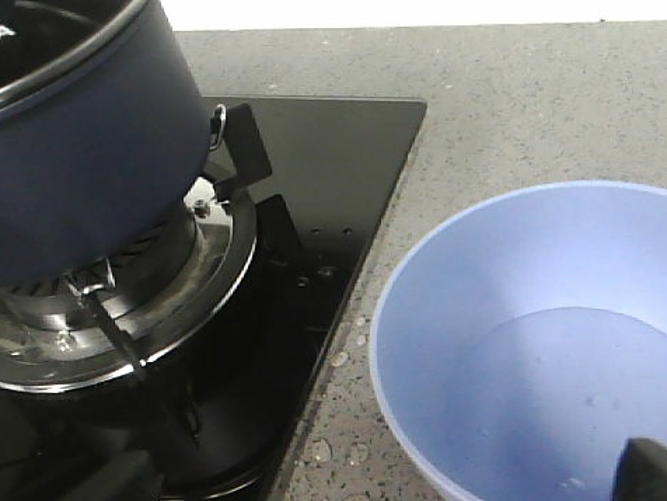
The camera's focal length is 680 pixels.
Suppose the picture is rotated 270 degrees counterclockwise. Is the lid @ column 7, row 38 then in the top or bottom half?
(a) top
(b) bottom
(a)
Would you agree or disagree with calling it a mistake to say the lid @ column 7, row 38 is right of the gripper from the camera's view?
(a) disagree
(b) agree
(b)
